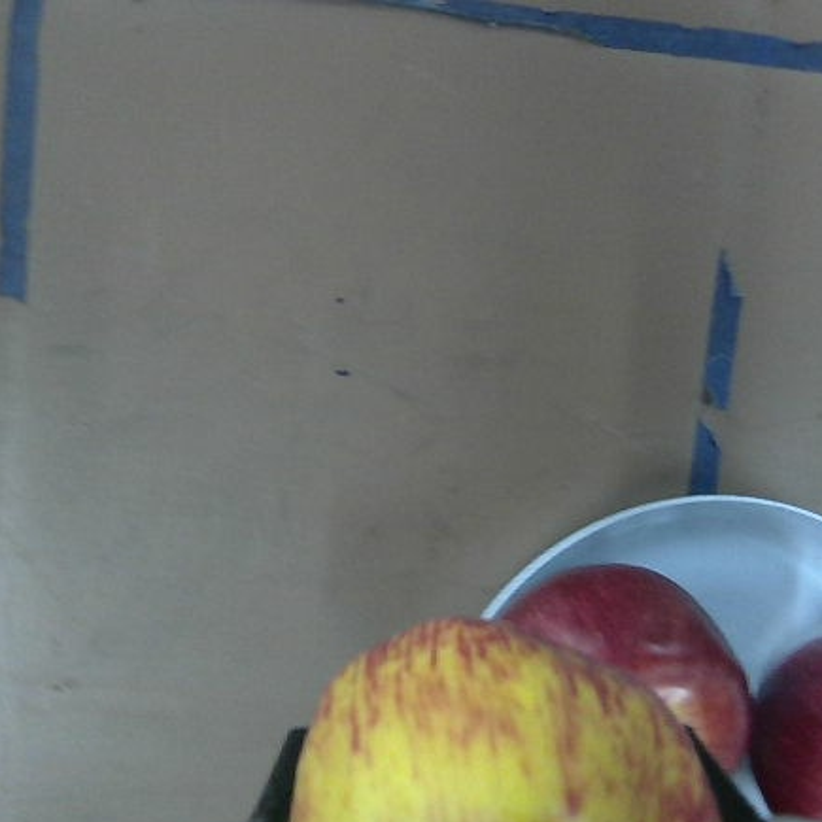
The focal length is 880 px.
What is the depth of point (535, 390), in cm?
29.5
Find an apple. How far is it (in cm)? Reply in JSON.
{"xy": [484, 766], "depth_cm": 11.2}
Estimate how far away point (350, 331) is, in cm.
28.9
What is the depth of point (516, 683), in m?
0.12
